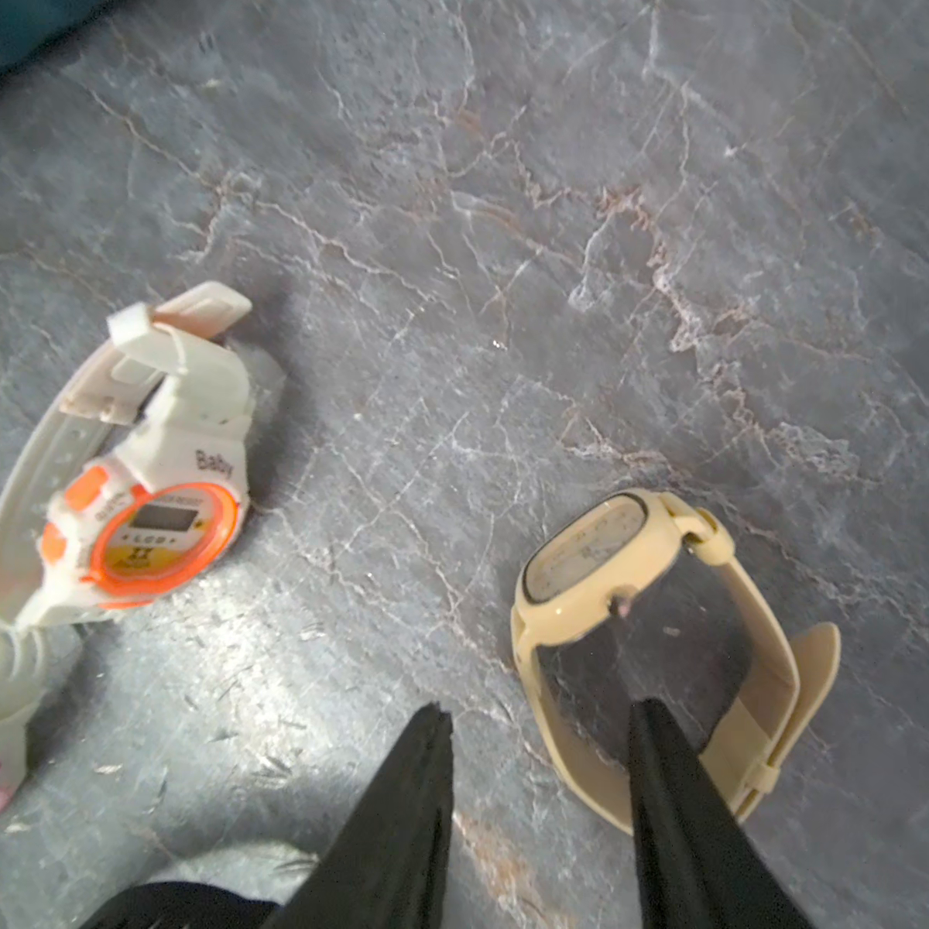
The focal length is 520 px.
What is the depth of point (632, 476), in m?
0.121
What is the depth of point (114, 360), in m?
0.107
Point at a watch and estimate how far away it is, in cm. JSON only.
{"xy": [111, 527], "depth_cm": 9.1}
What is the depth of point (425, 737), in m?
0.083
